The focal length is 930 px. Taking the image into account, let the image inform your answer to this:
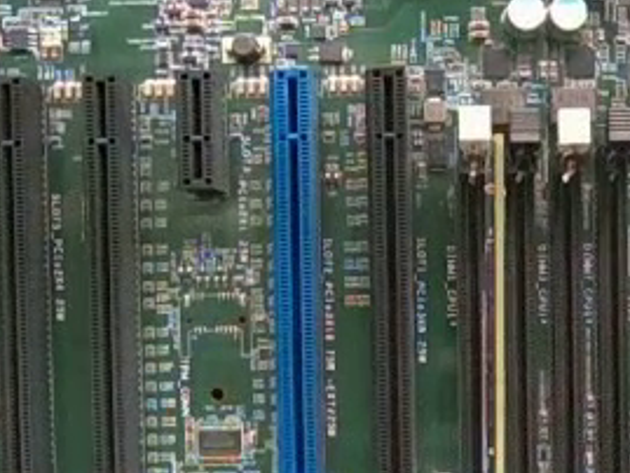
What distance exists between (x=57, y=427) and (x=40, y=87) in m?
0.08

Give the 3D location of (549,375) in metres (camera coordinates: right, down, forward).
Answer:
(0.052, 0.031, 0.198)

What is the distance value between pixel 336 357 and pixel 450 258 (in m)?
0.03

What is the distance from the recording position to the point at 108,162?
211 millimetres

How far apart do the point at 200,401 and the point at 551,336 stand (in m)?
0.08

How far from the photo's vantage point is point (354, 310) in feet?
0.68

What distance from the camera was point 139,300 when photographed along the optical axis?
21.3 centimetres

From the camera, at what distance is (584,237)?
0.20 m

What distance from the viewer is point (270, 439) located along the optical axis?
0.21 m

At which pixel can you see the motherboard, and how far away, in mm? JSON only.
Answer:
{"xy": [214, 338], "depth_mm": 210}

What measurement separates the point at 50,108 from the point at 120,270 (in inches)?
1.64

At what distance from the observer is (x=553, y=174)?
198 millimetres

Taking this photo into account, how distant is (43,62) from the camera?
22.0cm

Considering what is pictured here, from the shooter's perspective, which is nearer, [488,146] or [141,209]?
[488,146]

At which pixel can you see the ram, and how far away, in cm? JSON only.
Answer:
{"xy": [500, 364], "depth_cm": 19.2}

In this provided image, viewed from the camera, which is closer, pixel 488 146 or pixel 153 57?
pixel 488 146

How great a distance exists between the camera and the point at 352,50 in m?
0.21

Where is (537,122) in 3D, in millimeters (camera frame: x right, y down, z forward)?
(45, -23, 186)
